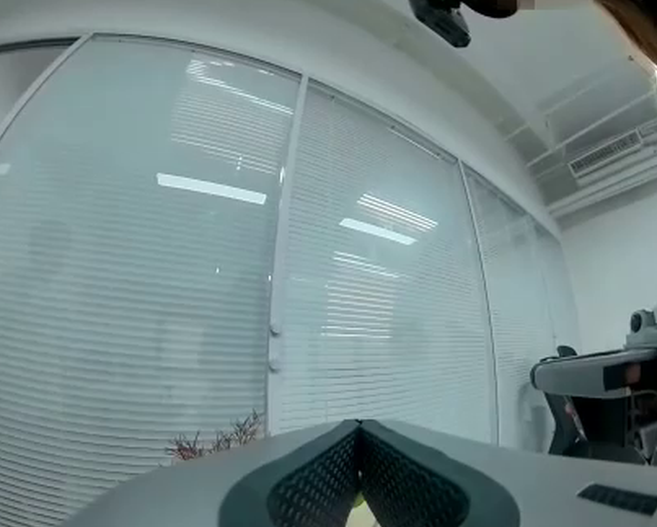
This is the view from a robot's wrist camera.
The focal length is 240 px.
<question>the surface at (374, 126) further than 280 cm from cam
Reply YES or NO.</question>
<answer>NO</answer>
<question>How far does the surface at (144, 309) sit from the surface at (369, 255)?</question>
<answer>About 71.0 cm apart.</answer>
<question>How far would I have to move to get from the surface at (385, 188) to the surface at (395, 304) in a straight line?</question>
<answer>Straight line: 51.8 cm.</answer>
